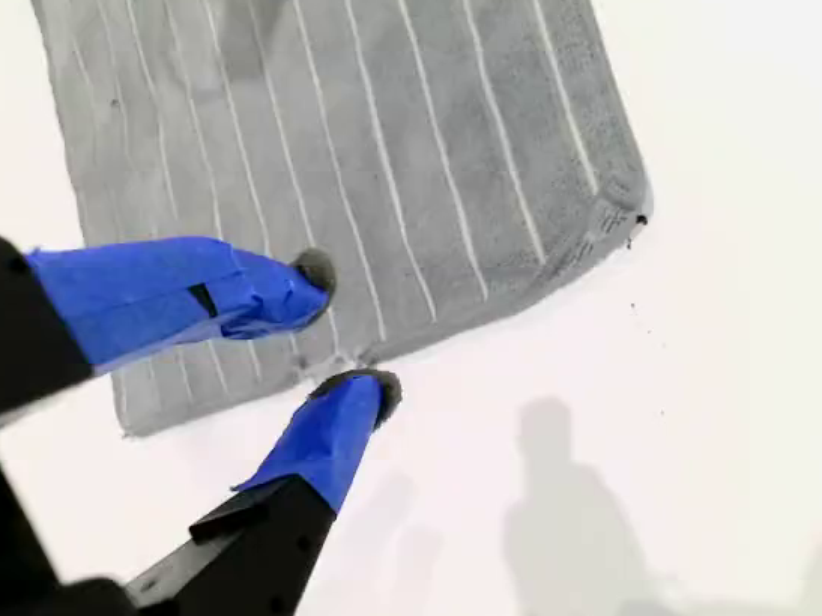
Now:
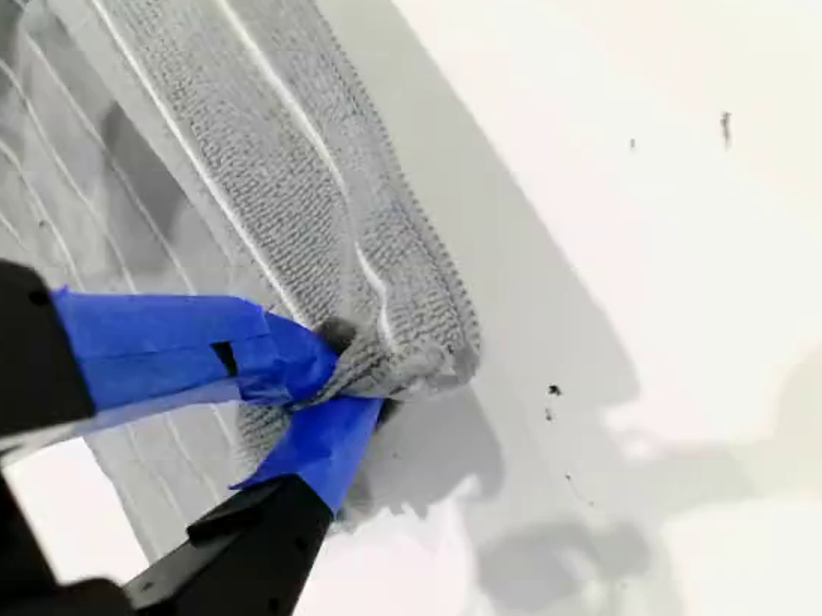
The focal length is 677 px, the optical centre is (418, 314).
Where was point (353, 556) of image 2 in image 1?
[407, 414]
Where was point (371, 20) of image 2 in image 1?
out of view
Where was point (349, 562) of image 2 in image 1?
[401, 419]
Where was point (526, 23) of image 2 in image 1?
out of view
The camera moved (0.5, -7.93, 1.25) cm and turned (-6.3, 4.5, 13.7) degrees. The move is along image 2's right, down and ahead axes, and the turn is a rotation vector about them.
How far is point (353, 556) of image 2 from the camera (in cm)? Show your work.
Same point in image 1: (407, 414)
Lens distortion: small
Corrected for the turn = (407, 414) rotated by (6.3, -4.5, -13.7) degrees = (370, 346)
Disparity in y = 346 − 556 = -210 px
Pixels from centre = 346 − 314 = 32 px
Depth = (focal length × move down − pixels from centre × move ahead) / disparity = (677 × (-7.93) − 32 × 1.25) / (-210) = (-5368.61 − 40) / (-210) = -5408.61 / (-210) = 25.8 cm
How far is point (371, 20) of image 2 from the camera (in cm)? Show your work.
Same point in image 1: out of view, so can't triangulate
Estimated depth ≈ 19.8 cm
